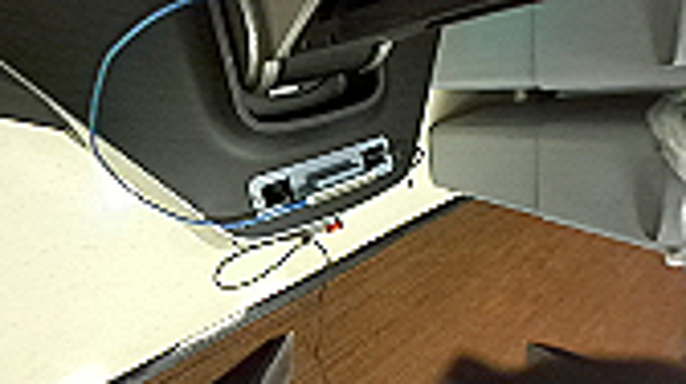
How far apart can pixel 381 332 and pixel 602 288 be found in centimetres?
147.1

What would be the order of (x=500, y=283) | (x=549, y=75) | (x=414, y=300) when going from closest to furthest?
(x=549, y=75) < (x=414, y=300) < (x=500, y=283)

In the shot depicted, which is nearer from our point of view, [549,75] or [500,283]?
[549,75]

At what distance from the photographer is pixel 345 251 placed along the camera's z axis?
990 millimetres

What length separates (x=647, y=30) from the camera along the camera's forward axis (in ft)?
1.885

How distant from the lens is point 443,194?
1157 mm

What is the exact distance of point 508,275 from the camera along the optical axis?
1.438 m

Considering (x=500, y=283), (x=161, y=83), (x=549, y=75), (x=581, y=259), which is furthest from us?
(x=581, y=259)

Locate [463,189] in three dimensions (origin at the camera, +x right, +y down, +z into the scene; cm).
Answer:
(33.2, -0.6, 102.1)

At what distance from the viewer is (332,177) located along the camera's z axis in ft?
1.573

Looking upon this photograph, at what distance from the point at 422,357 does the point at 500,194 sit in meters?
0.649

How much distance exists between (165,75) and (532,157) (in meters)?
0.748

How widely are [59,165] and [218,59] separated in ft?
1.380

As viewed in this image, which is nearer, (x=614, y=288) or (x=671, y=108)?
(x=671, y=108)

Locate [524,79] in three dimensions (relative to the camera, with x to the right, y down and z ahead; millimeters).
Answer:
(381, -236, 777)

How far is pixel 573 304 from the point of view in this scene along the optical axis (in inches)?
70.30

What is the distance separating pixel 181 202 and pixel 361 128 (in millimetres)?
258

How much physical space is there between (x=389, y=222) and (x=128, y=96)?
0.789 m

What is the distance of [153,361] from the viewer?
2.523ft

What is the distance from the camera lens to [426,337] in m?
1.236

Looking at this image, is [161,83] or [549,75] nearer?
[161,83]

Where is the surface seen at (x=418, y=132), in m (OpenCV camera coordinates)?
(0.121, -0.095, 0.594)

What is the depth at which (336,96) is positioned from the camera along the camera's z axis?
0.552 m
